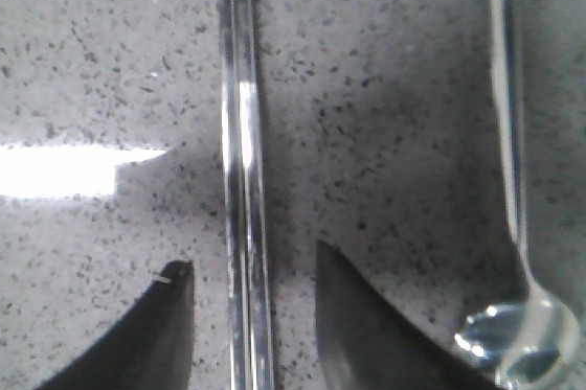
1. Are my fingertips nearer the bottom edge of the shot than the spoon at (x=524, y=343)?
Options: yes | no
no
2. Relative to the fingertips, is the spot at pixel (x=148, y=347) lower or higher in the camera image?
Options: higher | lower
lower
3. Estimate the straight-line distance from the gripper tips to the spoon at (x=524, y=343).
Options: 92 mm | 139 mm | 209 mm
92 mm
